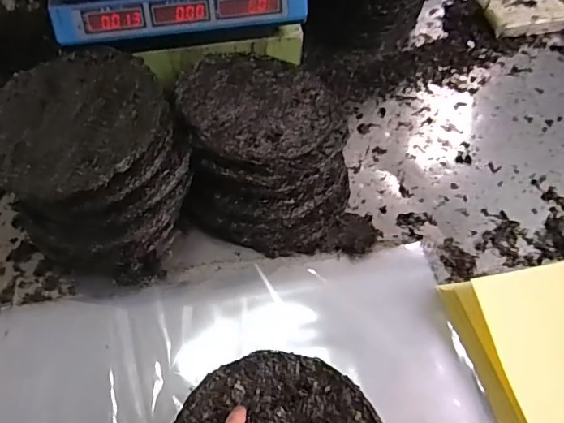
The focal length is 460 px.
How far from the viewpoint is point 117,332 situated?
1.640ft

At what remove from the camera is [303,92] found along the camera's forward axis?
0.62 meters

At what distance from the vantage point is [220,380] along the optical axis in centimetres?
43.3

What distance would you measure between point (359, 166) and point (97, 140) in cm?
36.3

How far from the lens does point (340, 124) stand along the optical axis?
1.977ft

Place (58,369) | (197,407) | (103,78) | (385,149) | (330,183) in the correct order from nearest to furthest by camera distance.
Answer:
(197,407), (58,369), (103,78), (330,183), (385,149)

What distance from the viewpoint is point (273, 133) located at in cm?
55.8

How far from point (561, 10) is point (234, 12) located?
628 mm

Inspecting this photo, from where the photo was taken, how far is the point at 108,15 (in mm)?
593

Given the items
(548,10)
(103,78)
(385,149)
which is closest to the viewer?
(103,78)

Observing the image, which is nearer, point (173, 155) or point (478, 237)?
point (173, 155)

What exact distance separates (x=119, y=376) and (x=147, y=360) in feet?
0.11

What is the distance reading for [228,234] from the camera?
580 mm

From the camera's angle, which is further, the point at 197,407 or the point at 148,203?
the point at 148,203

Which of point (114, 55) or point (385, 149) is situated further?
point (385, 149)

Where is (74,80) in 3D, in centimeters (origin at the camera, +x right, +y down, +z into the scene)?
(-24.6, -15.5, 53.5)

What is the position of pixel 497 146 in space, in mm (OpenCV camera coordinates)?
(320, -97, 718)

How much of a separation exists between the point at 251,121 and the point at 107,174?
7.64 inches

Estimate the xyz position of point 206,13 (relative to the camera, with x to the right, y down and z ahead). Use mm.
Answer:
(-101, -264, 618)

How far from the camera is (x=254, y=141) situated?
0.54 m

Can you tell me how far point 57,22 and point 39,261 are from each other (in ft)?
1.00

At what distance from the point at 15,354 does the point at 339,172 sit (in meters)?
0.44

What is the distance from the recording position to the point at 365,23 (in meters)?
0.78
